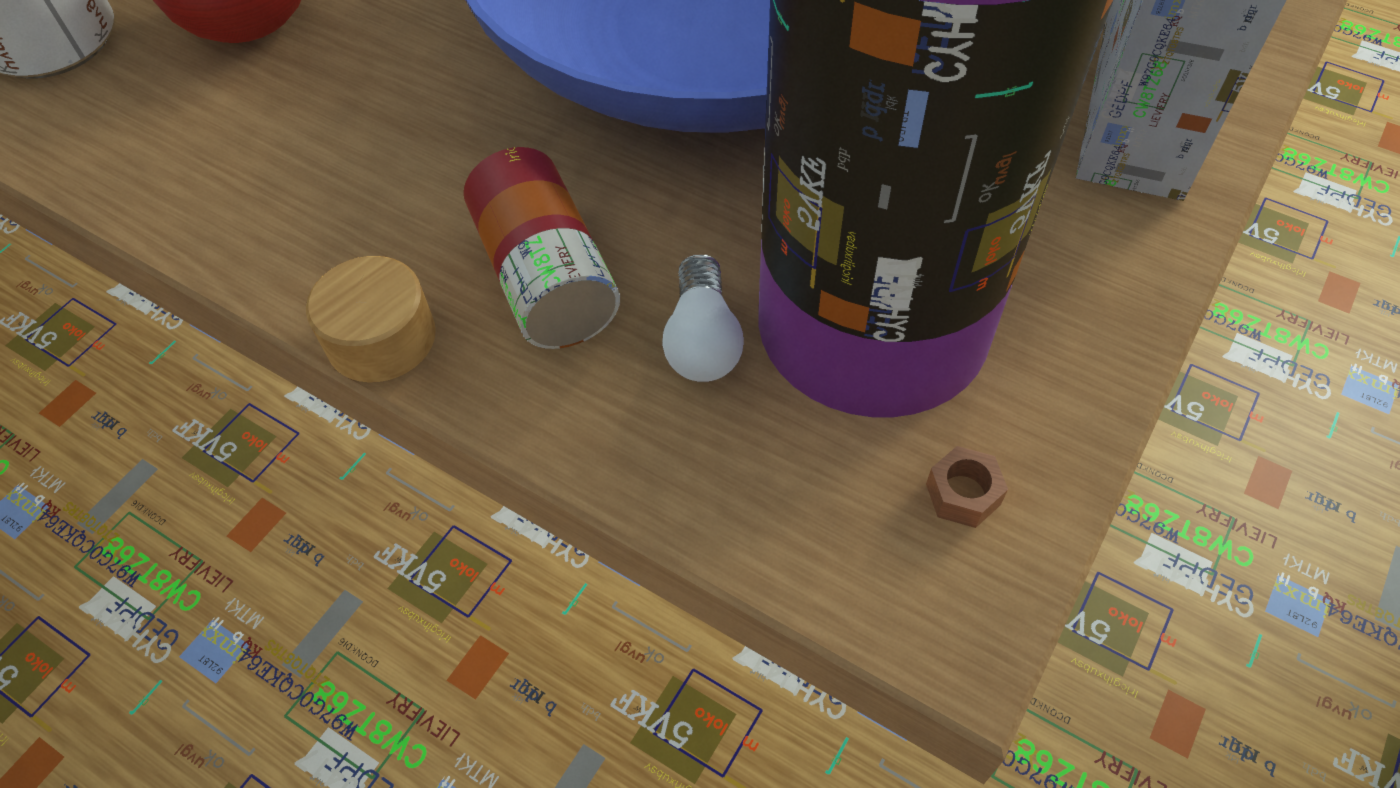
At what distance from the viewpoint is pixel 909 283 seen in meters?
0.28

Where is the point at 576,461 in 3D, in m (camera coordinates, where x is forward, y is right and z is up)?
(0.325, -0.037, -0.020)

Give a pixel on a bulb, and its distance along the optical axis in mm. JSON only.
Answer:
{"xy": [702, 324], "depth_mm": 321}

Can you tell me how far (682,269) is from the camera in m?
0.34

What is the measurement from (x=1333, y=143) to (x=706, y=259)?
3.968 feet

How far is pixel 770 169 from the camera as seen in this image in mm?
281

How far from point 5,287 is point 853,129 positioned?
4.085 feet

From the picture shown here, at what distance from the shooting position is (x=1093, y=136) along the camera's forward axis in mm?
365

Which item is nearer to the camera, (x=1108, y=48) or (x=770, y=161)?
(x=770, y=161)

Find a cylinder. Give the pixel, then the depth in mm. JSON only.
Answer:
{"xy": [371, 318], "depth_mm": 328}

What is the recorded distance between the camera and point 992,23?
0.21 m

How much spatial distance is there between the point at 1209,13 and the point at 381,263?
263 millimetres

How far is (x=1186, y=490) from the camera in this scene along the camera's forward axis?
1.02 m

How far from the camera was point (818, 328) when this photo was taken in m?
0.30

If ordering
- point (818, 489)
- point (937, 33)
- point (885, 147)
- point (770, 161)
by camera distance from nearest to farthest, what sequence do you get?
point (937, 33) < point (885, 147) < point (770, 161) < point (818, 489)

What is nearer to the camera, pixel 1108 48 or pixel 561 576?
pixel 1108 48

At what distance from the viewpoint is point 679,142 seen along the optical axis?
0.40m

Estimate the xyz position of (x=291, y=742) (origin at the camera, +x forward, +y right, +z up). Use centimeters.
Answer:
(90.7, -34.6, -29.5)

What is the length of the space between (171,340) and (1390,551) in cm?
122.4
